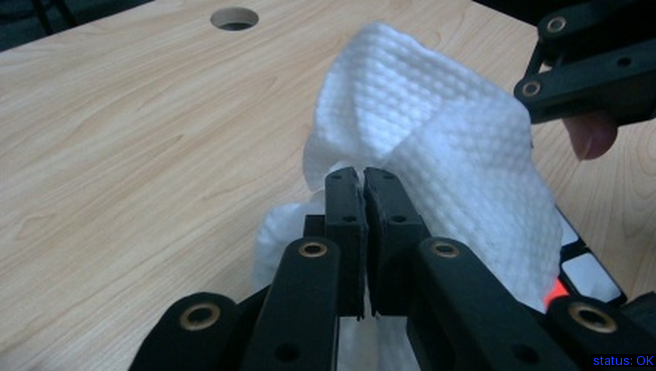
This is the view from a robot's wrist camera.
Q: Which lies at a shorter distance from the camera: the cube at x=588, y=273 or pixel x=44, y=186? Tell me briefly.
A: The cube at x=588, y=273 is nearer.
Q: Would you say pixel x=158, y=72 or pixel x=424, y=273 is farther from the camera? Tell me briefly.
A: That would be pixel x=158, y=72.
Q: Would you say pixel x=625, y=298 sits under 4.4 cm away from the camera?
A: no
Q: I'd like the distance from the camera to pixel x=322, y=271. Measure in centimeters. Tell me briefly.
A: Approximately 6.4 cm.
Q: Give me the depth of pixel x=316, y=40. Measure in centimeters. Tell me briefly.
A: Roughly 33.8 cm.
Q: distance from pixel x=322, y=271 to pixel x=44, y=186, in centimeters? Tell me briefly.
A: Approximately 23.6 cm.
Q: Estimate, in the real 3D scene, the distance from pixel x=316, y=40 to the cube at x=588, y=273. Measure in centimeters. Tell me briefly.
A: Looks like 30.6 cm.
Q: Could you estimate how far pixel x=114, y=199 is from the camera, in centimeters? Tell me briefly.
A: The depth is 21.1 cm.
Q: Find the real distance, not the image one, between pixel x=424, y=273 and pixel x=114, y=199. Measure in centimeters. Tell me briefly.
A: 21.3 cm
